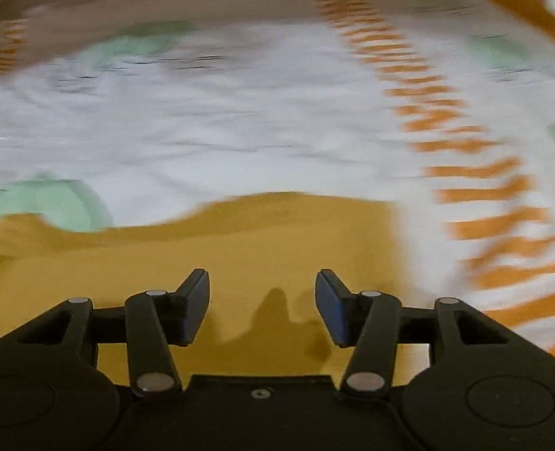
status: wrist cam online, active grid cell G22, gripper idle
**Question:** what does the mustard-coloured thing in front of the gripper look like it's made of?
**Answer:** Some kind of fabric

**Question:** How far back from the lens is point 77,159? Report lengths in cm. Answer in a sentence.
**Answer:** The distance between the camera and point 77,159 comes out to 31.2 centimeters.

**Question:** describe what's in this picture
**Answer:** A black two-fingered gripper is over a mustard-yellow piece of fabric lying on a white cloth with orange stripes and pale green patches.

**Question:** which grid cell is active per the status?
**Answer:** The active grid cell is G22.

